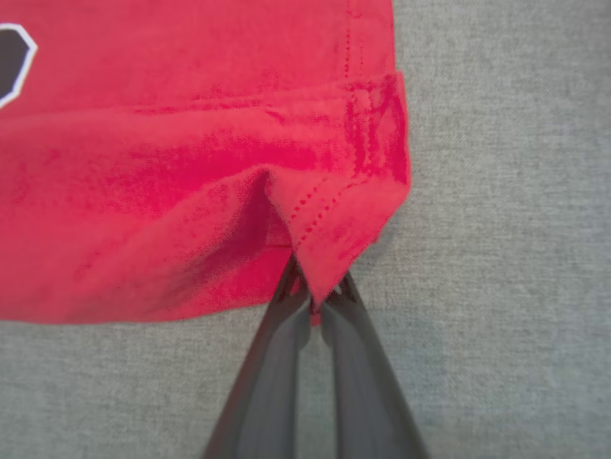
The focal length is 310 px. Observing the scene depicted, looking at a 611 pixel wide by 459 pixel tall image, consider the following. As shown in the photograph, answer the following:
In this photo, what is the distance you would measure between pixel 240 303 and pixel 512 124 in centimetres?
10.8

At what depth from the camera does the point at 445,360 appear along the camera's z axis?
0.315 feet

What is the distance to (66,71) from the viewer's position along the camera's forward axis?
11.6 centimetres

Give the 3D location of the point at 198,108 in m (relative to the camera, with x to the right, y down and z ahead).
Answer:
(-0.036, -0.041, 0.106)

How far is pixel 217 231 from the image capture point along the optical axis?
0.095 metres

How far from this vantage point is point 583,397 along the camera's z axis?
0.302 feet

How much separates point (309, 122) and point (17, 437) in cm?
14.9

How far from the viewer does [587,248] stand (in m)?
0.097

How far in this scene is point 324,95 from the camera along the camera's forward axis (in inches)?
4.10

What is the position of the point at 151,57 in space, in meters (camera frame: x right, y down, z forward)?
(-0.056, -0.063, 0.113)

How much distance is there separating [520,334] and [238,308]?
88 mm

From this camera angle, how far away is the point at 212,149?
100 mm

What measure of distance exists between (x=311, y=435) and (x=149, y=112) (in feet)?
0.386

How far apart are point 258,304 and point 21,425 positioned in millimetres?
96

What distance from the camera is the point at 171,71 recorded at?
112mm

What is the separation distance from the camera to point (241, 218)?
0.310ft

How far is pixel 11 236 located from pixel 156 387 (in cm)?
7.3

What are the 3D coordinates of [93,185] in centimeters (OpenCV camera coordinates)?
(-7.1, -1.5, 10.4)
